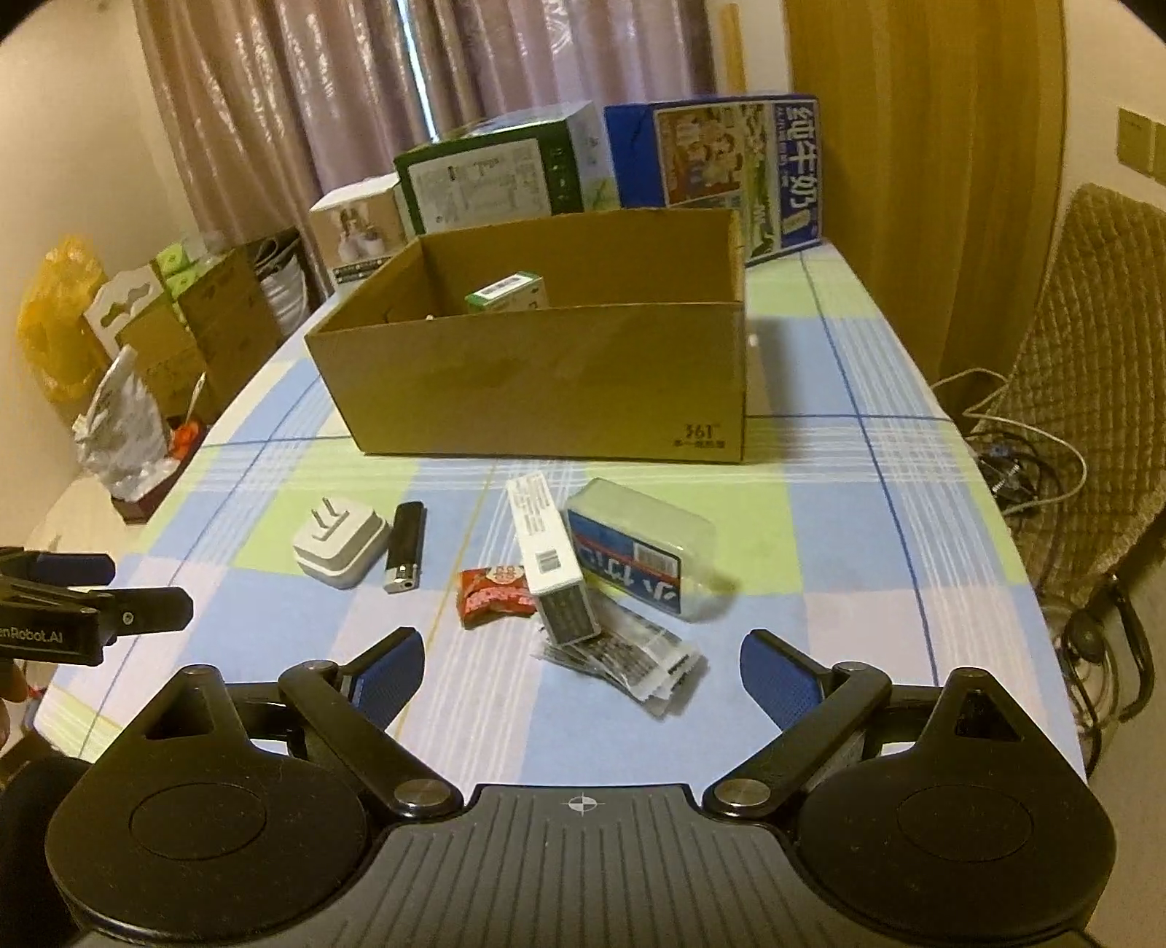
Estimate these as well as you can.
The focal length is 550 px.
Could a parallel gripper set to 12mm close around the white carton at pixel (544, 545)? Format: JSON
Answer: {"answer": false}
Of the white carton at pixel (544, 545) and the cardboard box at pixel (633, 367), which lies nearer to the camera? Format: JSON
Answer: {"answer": "white carton"}
